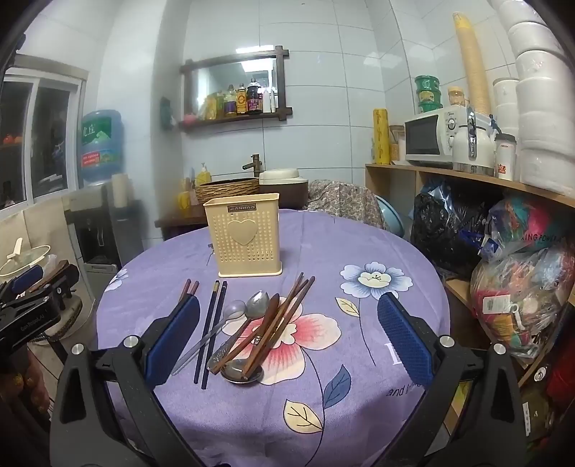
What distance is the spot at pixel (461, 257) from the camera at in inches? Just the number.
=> 23.3
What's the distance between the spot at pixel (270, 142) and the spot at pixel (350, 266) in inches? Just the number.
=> 46.2
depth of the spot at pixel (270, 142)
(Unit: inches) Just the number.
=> 54.3
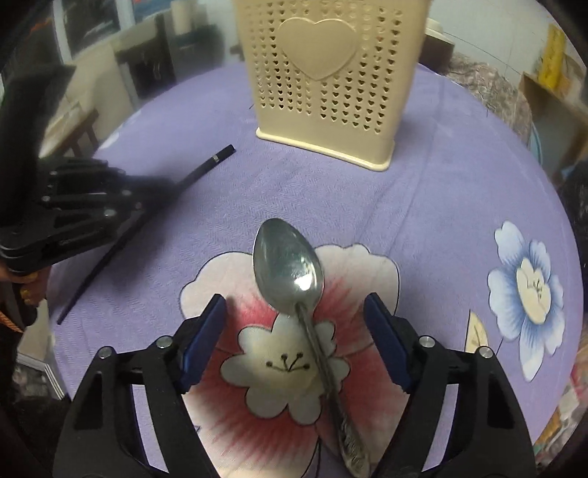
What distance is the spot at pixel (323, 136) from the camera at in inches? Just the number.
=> 7.0
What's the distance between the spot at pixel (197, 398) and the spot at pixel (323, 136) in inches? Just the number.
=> 8.2
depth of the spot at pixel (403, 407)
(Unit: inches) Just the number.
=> 3.4
